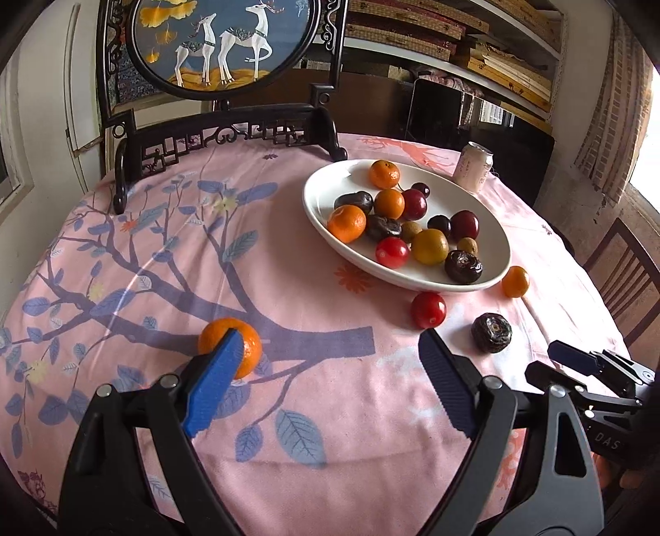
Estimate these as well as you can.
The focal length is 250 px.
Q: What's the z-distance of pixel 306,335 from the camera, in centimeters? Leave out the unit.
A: 18.4
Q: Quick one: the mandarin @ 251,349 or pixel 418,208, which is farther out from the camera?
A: pixel 418,208
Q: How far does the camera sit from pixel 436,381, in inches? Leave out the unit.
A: 3.7
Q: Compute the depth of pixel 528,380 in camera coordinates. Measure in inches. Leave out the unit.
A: 5.1
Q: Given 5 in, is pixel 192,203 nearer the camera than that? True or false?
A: False.
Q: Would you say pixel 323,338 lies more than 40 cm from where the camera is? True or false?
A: False.
